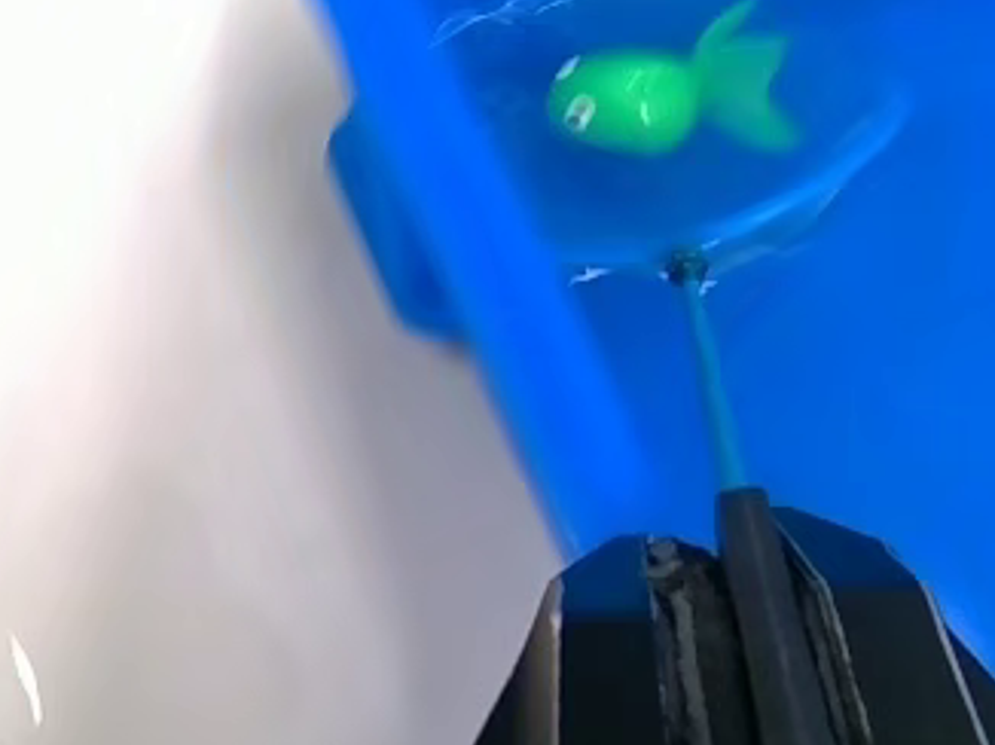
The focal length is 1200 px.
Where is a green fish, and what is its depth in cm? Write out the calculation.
Pixel: (611, 102)
Endpoints: (547, 104), (777, 74)
Apparent size = √((777 − 547)² + (104 − 74)²) = 232 px
True size ≈ 3.7 cm
Depth = focal length × true size / apparent size = 1200 × 3.7 / 232 = 19.1 cm
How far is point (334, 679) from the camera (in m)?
0.18
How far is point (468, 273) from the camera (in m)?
0.11
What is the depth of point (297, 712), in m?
0.18
